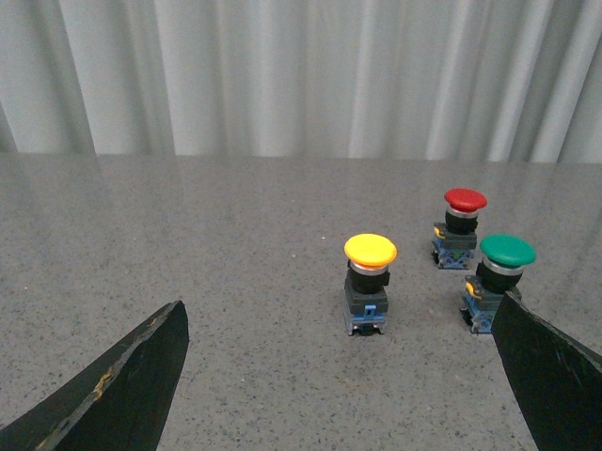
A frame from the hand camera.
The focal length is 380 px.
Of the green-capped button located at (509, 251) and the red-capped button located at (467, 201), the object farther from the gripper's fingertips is the red-capped button.
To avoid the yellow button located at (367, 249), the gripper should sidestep left.
